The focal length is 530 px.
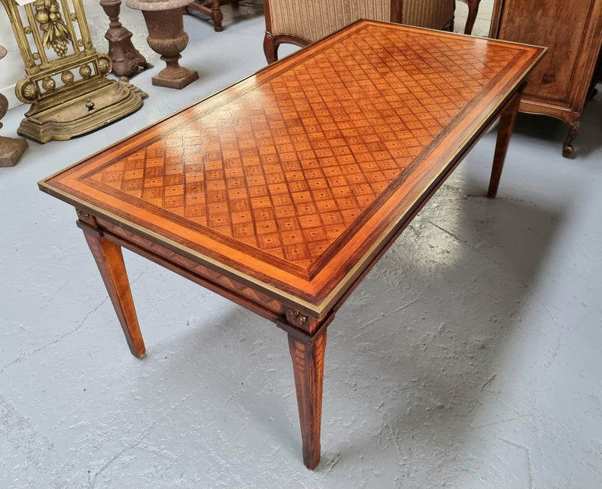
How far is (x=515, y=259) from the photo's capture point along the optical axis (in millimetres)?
2068

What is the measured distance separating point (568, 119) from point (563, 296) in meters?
1.09

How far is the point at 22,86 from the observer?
290 centimetres

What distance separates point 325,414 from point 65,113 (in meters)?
2.45

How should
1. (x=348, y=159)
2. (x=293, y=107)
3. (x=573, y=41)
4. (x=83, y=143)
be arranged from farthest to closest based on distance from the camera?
(x=83, y=143), (x=573, y=41), (x=293, y=107), (x=348, y=159)

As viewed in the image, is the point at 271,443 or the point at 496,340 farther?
the point at 496,340

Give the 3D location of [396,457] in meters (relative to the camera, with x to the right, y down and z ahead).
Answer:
(0.26, 0.58, 1.44)

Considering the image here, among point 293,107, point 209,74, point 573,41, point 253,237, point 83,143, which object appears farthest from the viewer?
point 209,74

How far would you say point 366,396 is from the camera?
160 centimetres

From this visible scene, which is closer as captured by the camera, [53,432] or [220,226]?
[220,226]

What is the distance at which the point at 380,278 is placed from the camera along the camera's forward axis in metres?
2.01

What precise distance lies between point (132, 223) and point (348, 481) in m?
0.86

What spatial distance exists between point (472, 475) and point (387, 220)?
736mm

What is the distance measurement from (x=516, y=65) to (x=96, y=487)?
1904mm

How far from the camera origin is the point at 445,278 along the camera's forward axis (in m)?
2.00

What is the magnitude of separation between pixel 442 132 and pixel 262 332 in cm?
88

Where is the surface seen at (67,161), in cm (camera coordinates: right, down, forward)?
(-122, -43, 275)

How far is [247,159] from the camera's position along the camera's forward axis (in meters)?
1.44

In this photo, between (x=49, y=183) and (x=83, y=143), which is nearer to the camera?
(x=49, y=183)

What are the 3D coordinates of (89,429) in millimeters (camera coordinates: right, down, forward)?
(-614, 539, 1536)

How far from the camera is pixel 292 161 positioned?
143 cm

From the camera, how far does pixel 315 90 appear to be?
5.85ft

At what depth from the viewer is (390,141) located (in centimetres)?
150
